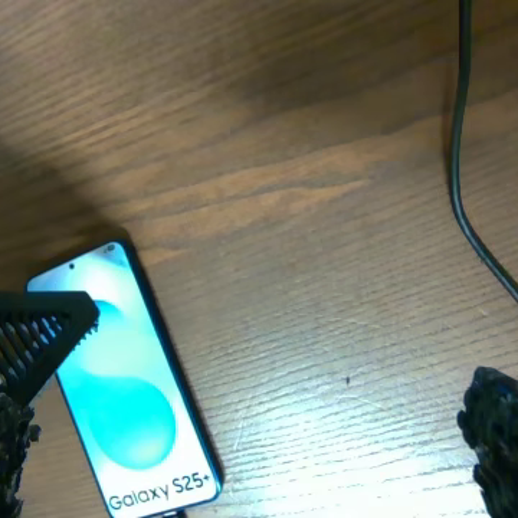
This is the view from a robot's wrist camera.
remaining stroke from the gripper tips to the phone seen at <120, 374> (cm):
14.4
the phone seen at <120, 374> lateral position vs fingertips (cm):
6.2 to the left
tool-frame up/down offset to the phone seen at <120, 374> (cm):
10.2 down
